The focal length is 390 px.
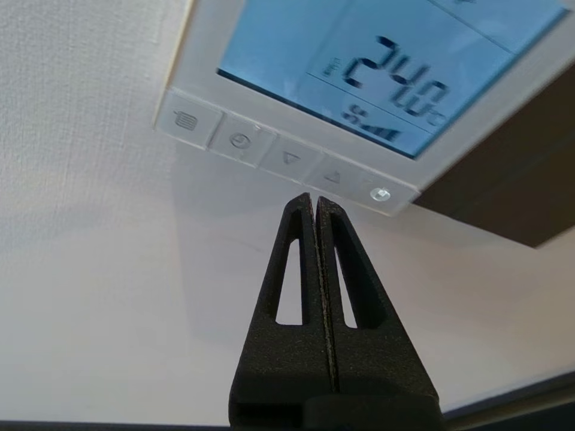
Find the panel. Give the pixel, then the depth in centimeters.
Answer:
[456,150], 11.7 centimeters

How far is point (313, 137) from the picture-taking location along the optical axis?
0.370 feet

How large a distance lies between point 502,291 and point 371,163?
0.153 metres

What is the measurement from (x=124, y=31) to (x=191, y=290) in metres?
0.140

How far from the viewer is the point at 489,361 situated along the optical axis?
313 mm

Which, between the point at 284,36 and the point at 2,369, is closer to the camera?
the point at 284,36

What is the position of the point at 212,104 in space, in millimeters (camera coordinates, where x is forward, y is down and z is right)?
(103, -29, -20)

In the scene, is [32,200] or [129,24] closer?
[129,24]

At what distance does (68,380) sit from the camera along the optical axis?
12.13 inches

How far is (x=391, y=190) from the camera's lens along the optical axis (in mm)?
128

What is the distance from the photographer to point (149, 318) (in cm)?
23.5

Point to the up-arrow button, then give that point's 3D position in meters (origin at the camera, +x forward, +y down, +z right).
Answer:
(332, 178), at (0.123, -0.012, 0.014)

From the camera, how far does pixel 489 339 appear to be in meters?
0.277

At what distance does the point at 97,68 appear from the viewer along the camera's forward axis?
112 millimetres

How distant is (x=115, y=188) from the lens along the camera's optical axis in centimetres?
15.0

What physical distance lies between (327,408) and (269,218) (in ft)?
0.359

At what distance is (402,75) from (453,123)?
0.023 metres

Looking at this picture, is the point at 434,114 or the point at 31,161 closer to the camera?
the point at 434,114

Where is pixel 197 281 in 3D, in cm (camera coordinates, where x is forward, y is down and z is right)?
(20.4, 3.5, -4.8)
